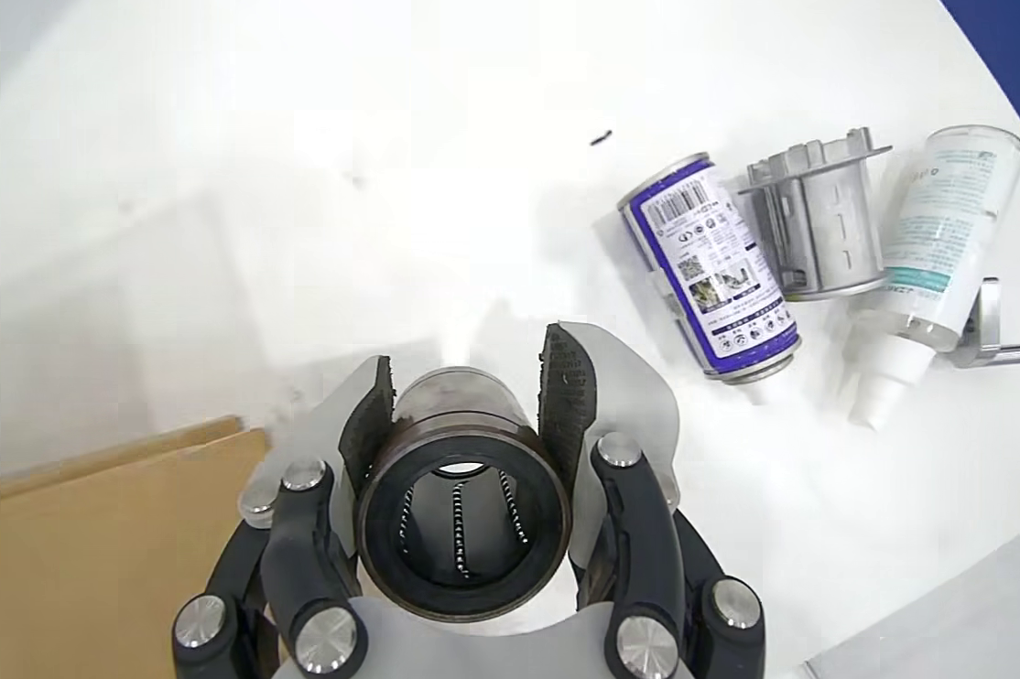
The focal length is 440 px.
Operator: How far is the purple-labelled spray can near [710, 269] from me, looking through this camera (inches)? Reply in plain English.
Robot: The distance between the lens and the purple-labelled spray can near [710, 269] is 7.0 inches.
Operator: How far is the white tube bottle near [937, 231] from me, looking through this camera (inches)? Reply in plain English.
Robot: The distance between the lens and the white tube bottle near [937, 231] is 6.8 inches.
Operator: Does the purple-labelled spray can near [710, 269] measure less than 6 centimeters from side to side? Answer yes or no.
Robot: Yes.
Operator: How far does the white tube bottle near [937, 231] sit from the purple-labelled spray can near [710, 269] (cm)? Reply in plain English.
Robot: The distance of the purple-labelled spray can near [710, 269] from the white tube bottle near [937, 231] is about 10.2 centimeters.
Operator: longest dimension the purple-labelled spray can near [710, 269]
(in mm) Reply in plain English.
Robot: The object referred to as the purple-labelled spray can near [710, 269] is roughly 97 millimeters long.
